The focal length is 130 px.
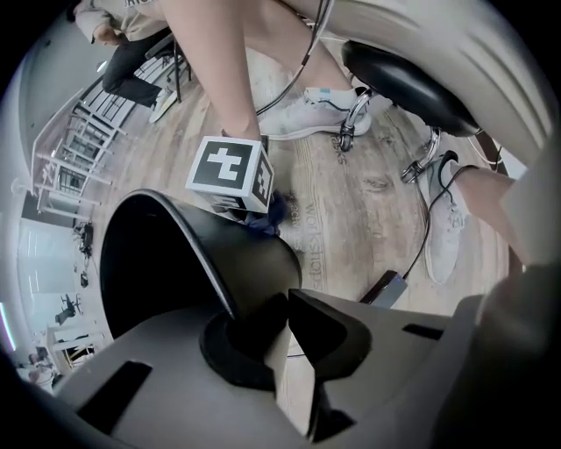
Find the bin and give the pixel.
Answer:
(230, 249)

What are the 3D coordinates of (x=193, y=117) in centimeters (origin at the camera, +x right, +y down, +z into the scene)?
(-42.4, -50.8, 46.4)

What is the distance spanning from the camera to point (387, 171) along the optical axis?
277 millimetres

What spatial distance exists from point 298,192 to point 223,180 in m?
0.217

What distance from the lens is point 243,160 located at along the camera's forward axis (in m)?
0.121

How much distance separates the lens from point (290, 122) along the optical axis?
11.66 inches

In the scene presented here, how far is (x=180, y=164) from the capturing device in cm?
41.4

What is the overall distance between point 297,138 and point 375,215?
0.286 metres

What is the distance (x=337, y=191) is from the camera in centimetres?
29.3

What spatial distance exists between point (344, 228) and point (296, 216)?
0.360 ft

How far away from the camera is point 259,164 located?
0.431ft

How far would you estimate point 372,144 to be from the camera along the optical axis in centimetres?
29.4

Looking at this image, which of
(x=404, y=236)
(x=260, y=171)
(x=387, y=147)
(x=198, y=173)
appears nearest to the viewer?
(x=198, y=173)

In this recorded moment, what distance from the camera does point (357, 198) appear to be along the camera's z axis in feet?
0.924

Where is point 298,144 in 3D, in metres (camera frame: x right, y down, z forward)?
(0.047, -0.219, 0.331)

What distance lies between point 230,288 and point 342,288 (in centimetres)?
27.5

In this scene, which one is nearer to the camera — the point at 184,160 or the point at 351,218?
the point at 351,218

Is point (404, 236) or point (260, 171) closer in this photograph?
point (260, 171)
